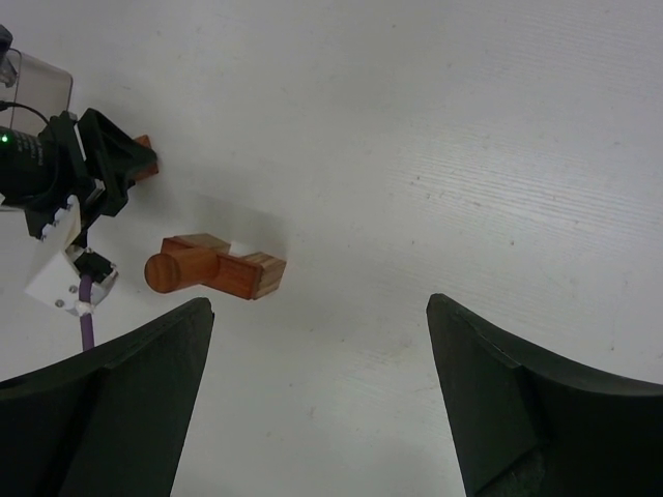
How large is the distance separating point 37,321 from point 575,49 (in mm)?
619

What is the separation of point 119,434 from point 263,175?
1.111ft

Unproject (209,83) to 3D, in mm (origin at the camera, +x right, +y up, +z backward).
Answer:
(-124, 168, -407)

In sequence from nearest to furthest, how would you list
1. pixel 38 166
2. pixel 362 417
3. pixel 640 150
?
pixel 38 166 < pixel 640 150 < pixel 362 417

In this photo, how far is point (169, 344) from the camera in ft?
0.365

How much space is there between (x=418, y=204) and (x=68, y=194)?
289mm

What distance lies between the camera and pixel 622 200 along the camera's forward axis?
342 millimetres

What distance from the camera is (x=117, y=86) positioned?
428 mm

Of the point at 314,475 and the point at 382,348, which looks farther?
the point at 314,475

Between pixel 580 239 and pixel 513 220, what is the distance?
58mm

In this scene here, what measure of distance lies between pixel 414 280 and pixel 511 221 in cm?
10.0

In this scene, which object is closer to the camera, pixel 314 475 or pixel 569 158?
pixel 569 158

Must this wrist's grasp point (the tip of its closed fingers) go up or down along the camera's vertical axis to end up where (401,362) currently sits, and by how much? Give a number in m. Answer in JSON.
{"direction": "down", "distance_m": 0.088}

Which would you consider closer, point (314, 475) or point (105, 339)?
point (314, 475)

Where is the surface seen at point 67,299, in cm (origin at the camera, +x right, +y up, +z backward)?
(-19.3, -3.5, -29.4)

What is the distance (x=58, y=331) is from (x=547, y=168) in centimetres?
54.3

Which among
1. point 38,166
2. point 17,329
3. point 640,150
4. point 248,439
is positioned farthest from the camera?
point 17,329

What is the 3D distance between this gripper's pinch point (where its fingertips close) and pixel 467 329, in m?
0.058

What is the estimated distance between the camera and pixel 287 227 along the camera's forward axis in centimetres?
40.3

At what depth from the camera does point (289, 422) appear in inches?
16.54

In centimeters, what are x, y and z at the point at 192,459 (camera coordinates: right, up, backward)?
(-15.6, -22.9, -44.7)

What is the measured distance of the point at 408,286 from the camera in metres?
0.384

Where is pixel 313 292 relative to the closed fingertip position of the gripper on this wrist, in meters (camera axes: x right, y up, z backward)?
(-0.015, -0.021, -0.254)

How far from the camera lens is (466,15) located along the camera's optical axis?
1.164ft

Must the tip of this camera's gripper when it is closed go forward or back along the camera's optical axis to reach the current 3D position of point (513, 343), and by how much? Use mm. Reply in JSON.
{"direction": "back", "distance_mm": 52}

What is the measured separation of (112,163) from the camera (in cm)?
33.8

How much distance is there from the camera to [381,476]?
40.5cm
